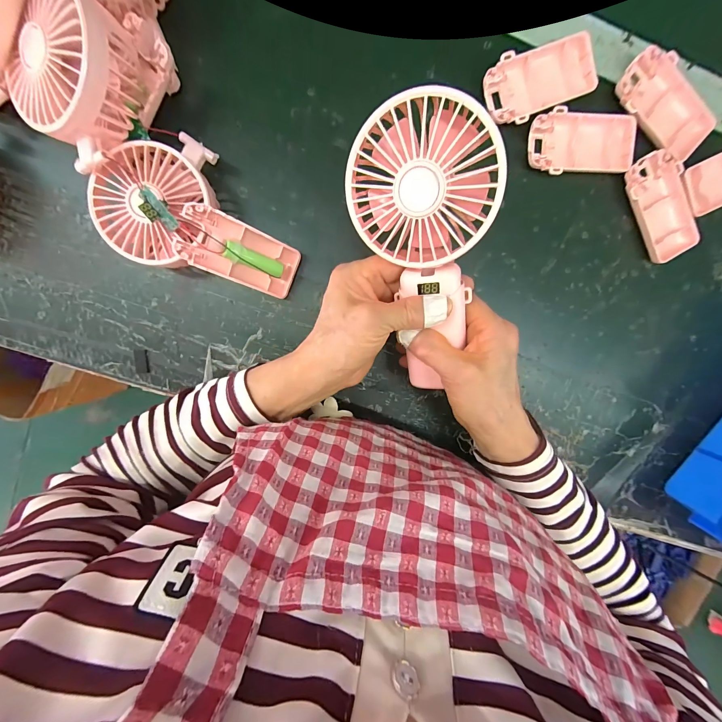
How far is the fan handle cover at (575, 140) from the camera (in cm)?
28.6
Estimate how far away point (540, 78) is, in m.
0.27
